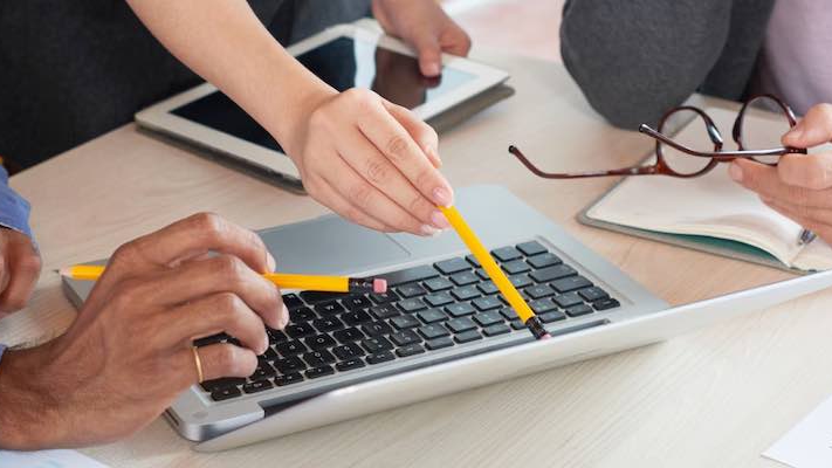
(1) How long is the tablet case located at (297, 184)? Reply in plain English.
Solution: I'd say 24.1 cm.
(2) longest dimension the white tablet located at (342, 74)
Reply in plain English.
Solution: Roughly 24.6 cm.
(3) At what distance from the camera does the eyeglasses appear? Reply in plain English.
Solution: Estimated at 130.1 cm.
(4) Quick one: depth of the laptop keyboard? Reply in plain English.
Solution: It's roughly 109.8 cm from the lens.
